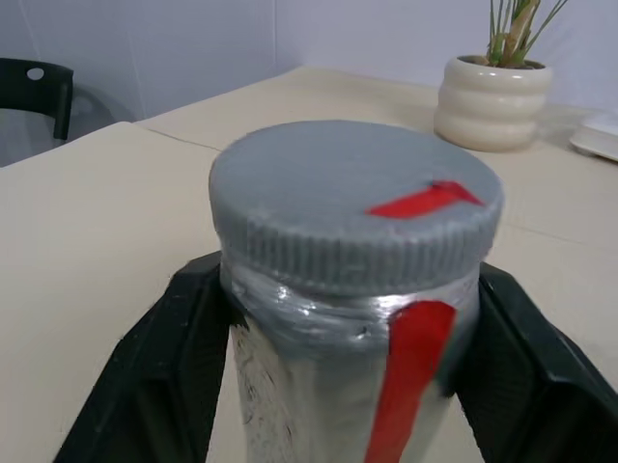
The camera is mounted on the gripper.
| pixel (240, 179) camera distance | 2.5 in |
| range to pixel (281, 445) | 3.2 in |
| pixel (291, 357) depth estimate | 2.5 in |
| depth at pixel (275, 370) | 2.7 in |
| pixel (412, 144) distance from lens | 3.0 in |
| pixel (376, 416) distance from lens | 2.6 in |
